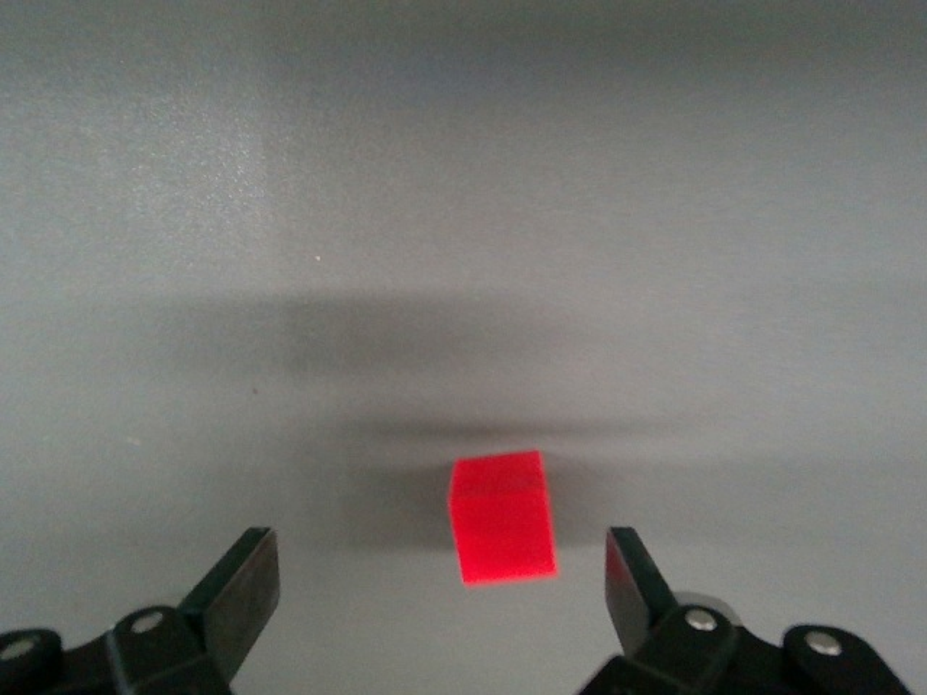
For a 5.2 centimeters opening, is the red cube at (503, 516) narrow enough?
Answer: yes
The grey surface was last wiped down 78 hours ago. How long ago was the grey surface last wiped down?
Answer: 78 hours ago
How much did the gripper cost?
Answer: Can't tell from the photo.
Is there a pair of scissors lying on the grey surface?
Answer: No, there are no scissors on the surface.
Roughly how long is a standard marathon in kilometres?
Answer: About 42 kilometres
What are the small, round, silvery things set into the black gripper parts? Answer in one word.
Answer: Screws
